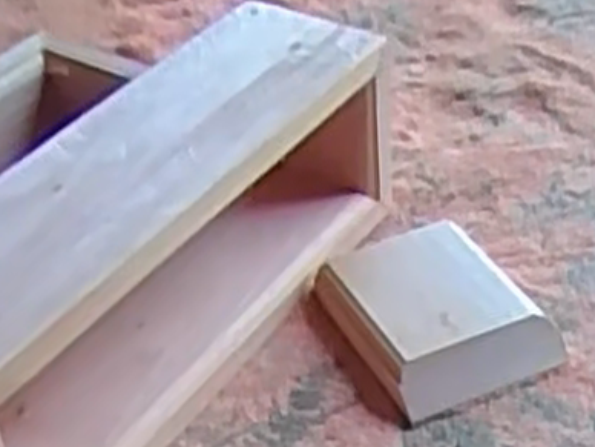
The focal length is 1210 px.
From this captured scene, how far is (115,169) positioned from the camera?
0.70 meters

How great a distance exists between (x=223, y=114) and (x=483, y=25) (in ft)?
1.48

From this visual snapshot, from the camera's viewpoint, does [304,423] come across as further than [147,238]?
Yes

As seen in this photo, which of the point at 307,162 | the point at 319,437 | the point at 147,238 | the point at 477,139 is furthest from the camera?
the point at 477,139

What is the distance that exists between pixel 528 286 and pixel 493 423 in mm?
126

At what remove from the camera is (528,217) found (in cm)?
87.3

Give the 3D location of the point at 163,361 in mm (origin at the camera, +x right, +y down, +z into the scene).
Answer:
(-79, 82, 723)

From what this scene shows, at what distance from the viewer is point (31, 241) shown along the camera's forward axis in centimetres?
64.5

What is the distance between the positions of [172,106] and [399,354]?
198 millimetres

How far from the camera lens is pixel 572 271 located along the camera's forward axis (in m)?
0.82

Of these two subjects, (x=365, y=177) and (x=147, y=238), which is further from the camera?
(x=365, y=177)

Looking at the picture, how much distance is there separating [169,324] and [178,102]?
133 mm

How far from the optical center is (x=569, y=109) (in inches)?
38.90

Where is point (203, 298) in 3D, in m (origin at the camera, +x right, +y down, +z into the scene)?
(-0.058, 0.047, 0.765)

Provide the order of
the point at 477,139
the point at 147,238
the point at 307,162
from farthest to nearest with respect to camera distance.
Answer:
the point at 477,139
the point at 307,162
the point at 147,238

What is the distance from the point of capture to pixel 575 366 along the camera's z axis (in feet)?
2.41

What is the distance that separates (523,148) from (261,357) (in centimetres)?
30.6

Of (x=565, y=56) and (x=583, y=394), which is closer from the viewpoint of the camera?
(x=583, y=394)

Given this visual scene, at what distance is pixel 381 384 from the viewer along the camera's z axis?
72.4 cm

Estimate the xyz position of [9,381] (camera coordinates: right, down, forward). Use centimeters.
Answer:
(-13.3, 7.4, 57.7)

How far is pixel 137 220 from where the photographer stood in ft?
2.15

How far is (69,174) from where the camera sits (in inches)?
27.32

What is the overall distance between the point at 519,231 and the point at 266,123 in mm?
237
